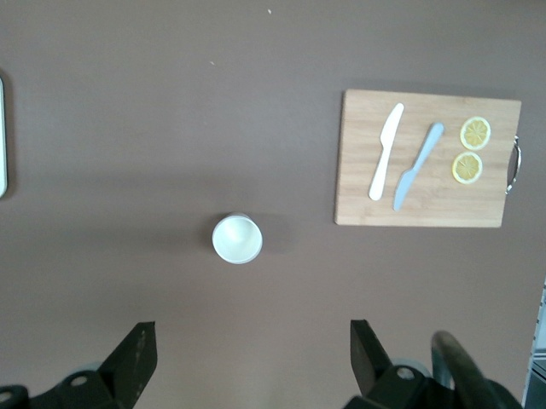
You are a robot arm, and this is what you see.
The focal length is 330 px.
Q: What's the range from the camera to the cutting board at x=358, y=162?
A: 593 millimetres
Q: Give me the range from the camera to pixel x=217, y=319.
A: 630 millimetres
